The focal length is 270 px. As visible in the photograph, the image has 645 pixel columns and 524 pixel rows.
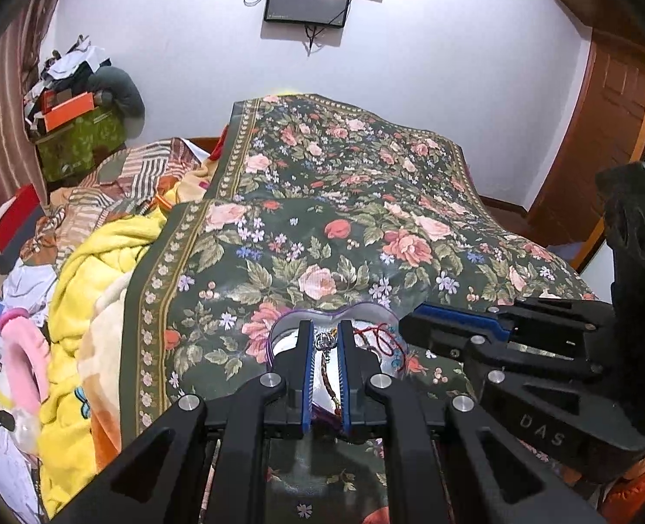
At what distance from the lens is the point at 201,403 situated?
0.217 ft

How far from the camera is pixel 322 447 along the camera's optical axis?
144mm

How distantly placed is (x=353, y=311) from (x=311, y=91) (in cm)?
141.5

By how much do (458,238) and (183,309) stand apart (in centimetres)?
32.2

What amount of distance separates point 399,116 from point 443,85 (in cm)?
35.7

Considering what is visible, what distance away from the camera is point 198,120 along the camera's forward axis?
1.247m

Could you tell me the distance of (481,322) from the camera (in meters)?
0.122

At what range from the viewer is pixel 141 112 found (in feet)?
3.592

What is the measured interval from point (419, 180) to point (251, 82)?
110.1cm

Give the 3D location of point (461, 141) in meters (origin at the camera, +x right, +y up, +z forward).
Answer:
(0.928, 0.814, 1.481)

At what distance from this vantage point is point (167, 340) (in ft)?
0.608

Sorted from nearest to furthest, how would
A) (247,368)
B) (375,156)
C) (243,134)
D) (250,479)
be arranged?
1. (250,479)
2. (247,368)
3. (243,134)
4. (375,156)

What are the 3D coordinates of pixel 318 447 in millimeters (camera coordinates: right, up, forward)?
(-3, -121, 143)

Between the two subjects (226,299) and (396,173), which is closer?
(226,299)

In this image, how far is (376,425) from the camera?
65mm

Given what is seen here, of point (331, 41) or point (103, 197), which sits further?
point (331, 41)

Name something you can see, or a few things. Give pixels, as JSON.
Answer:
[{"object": "red string", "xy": [385, 336]}, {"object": "pink ring cushion", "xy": [21, 352]}, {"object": "floral bedspread", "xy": [348, 191]}, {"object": "silver ring", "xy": [324, 342]}, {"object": "clear heart-shaped box", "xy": [372, 315]}, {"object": "wooden door", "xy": [608, 126]}]

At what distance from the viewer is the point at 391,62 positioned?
1119 millimetres
